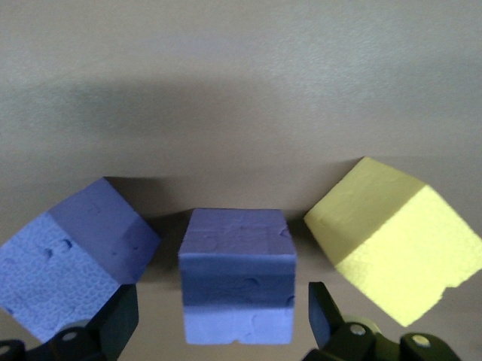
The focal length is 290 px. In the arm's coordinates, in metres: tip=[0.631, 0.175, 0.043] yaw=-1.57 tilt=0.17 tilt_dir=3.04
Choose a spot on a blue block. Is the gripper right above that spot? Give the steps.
Blue block: at (238, 253)
Going straight down, the gripper lands at: (223, 287)
Error right in the image ≈ 0.009 m
Error up in the image ≈ 0.027 m
Image right, in the arm's axes = (cos(yaw), sin(yaw)) = (cos(-1.57), sin(-1.57)) = (0.001, -1.000)
Image up, in the arm's axes = (-sin(yaw), cos(yaw)) = (1.000, 0.001)
Move = error right * image right + error up * image up = 0.009 * (0.001, -1.000) + 0.027 * (1.000, 0.001) = (0.027, -0.009) m
Goal = tip + move = (0.631, 0.175) + (0.027, -0.009) = (0.658, 0.166) m
Distance to move = sqrt(0.027^2 + (-0.009)^2) = 0.028 m
Lined up (within 0.02 m)? 0.028 >= 0.02, so no
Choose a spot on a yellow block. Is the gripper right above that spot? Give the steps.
Yellow block: at (392, 236)
Going straight down, the gripper lands at: (223, 287)
Error right in the image ≈ 0.081 m
Error up in the image ≈ 0.040 m
Image right, in the arm's axes = (cos(yaw), sin(yaw)) = (cos(-1.57), sin(-1.57)) = (0.001, -1.000)
Image up, in the arm's axes = (-sin(yaw), cos(yaw)) = (1.000, 0.001)
Move = error right * image right + error up * image up = 0.081 * (0.001, -1.000) + 0.040 * (1.000, 0.001) = (0.040, -0.081) m
Goal = tip + move = (0.631, 0.175) + (0.040, -0.081) = (0.671, 0.094) m
Distance to move = sqrt(0.040^2 + (-0.081)^2) = 0.090 m
Lined up (within 0.02 m)? 0.090 >= 0.02, so no
